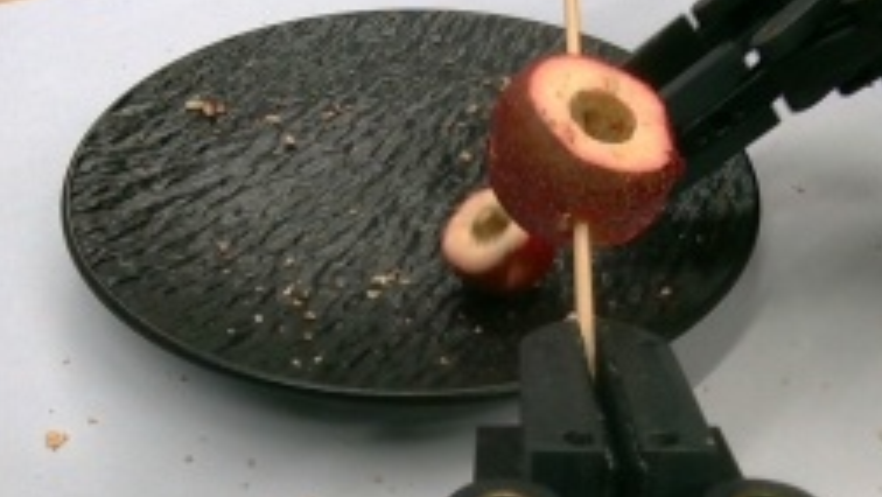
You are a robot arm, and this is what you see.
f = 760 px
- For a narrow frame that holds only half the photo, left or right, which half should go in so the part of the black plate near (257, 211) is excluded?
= right
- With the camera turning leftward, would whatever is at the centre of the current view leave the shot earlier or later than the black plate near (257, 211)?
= earlier
